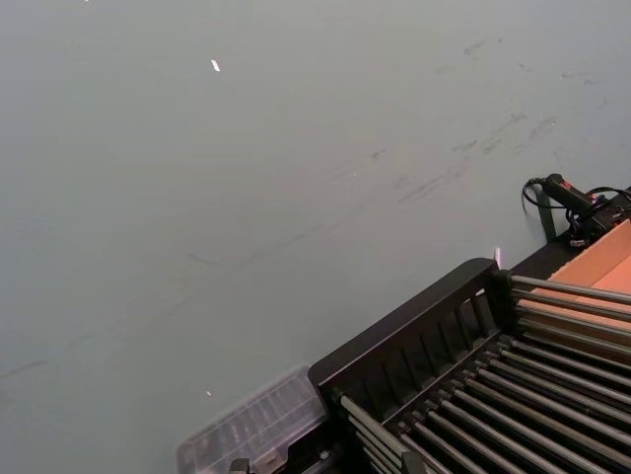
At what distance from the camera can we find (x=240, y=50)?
33.6 centimetres

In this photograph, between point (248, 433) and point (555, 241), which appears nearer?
point (248, 433)

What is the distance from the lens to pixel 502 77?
1.548 feet

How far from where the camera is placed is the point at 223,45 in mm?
331

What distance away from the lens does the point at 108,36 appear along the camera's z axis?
0.304 meters

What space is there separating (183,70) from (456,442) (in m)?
0.396

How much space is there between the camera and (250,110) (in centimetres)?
35.8

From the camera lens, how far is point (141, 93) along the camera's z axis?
32.4 centimetres

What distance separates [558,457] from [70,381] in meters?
0.431

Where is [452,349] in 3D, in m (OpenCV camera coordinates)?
(0.142, 0.119, 0.416)

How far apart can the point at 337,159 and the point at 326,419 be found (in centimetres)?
26.2

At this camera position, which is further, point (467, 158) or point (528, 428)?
point (467, 158)

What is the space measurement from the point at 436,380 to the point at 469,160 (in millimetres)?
266

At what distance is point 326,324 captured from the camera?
45.9 cm

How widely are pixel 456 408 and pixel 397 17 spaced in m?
0.383

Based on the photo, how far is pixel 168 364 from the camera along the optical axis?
15.91 inches

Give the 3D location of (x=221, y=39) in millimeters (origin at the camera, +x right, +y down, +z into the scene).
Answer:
(-82, -167, 328)

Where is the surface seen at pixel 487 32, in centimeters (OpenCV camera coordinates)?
(19.1, -23.2, 43.9)

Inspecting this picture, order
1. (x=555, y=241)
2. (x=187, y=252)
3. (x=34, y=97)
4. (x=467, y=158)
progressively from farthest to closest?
(x=555, y=241)
(x=467, y=158)
(x=187, y=252)
(x=34, y=97)

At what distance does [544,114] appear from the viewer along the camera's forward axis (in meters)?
0.522

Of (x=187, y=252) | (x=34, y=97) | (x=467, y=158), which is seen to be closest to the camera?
(x=34, y=97)

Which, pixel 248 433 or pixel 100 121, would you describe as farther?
pixel 248 433

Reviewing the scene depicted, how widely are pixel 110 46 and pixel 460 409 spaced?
0.436 metres
